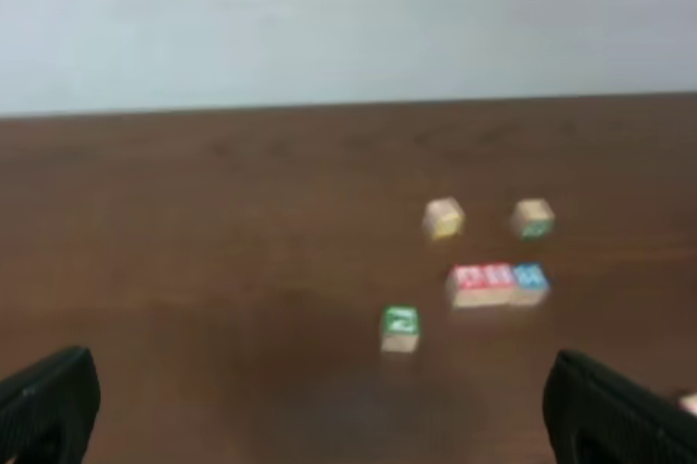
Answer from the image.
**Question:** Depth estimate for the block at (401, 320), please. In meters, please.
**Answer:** 0.446 m

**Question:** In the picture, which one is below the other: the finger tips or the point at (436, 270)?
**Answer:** The finger tips

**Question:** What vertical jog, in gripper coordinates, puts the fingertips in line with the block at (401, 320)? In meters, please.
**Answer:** Down: 0.223 m

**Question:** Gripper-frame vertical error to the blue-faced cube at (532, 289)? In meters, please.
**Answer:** Down: 0.219 m

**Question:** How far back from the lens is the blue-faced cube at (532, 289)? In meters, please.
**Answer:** 0.482 m

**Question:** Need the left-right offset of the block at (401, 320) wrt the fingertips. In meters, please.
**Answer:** Right: 0.077 m

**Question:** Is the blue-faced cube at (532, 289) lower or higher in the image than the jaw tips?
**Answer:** Higher

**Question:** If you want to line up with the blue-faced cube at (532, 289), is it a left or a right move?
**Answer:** Right

